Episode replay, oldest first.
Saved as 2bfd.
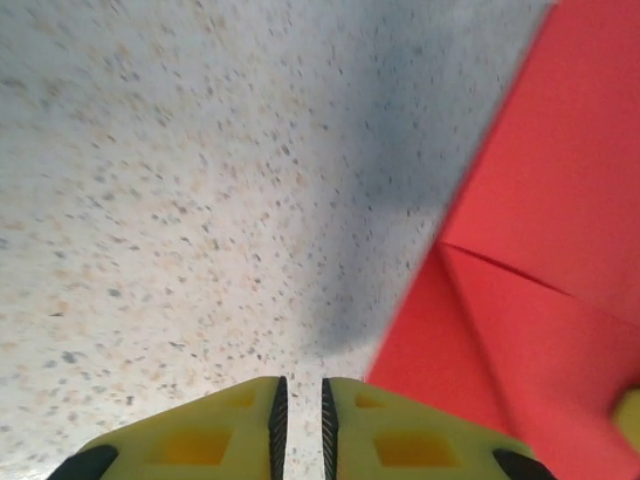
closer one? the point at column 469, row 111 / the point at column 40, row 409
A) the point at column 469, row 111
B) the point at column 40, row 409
B
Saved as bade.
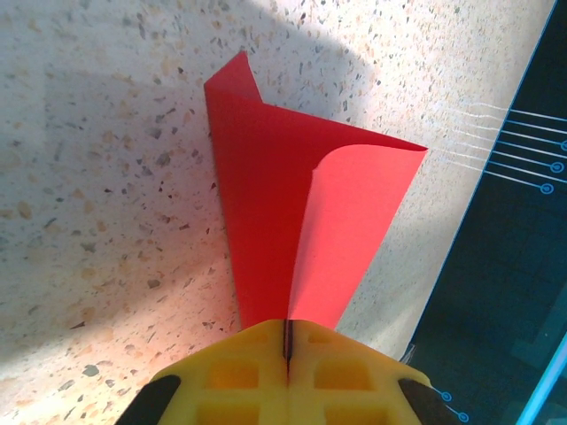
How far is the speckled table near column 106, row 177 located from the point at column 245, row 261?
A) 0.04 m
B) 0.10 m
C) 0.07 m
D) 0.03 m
A
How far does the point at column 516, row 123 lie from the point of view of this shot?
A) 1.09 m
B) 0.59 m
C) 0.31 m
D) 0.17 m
B
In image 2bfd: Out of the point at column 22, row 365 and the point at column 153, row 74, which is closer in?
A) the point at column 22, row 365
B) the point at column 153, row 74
A
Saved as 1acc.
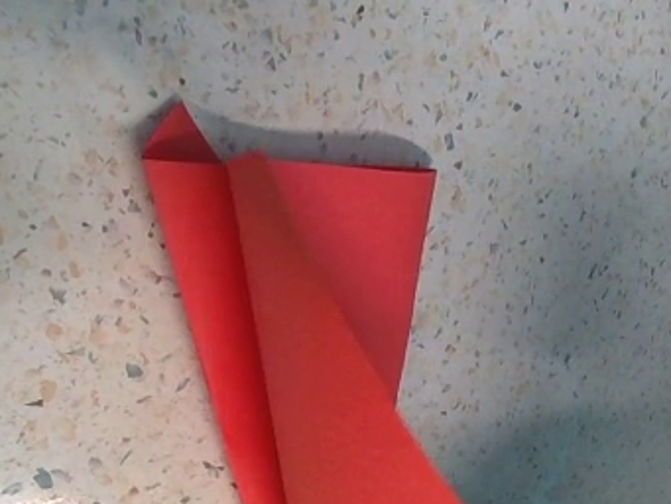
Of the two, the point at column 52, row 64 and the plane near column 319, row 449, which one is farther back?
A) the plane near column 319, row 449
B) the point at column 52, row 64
A
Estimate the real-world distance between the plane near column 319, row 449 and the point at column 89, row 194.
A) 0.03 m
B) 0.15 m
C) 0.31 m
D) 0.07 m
D
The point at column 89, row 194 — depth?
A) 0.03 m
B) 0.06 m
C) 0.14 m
C
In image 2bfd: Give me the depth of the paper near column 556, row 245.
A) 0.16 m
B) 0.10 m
A
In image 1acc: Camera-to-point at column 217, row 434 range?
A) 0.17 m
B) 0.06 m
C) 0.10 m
A
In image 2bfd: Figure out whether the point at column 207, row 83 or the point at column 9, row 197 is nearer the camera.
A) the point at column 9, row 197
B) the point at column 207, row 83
A
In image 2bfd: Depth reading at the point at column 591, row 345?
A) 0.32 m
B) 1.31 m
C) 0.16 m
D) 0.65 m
C
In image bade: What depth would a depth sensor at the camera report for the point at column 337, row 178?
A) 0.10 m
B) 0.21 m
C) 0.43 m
A
